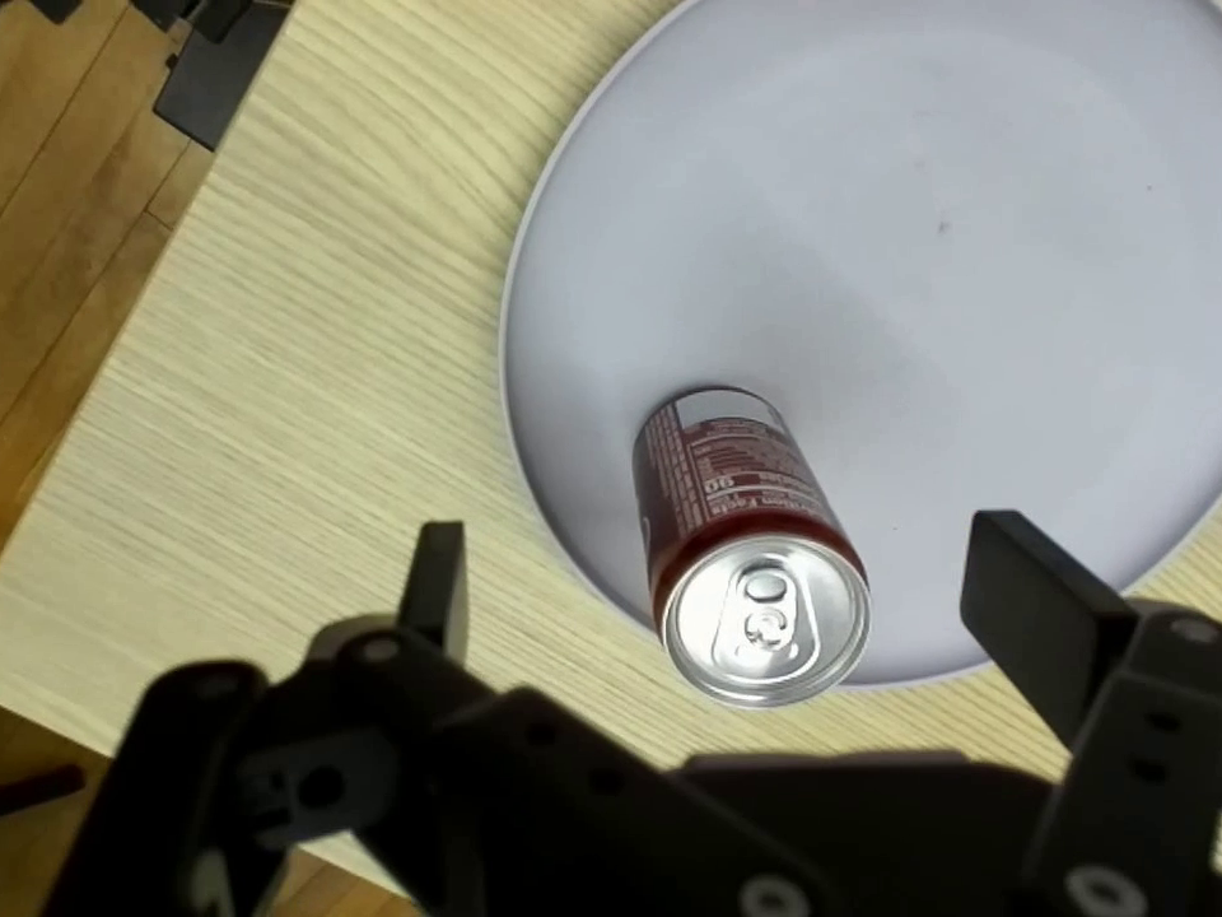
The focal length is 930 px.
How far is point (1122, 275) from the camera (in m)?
0.310
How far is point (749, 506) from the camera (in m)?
0.241
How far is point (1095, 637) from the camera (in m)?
0.121
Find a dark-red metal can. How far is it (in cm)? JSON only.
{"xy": [749, 535], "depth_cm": 23.1}
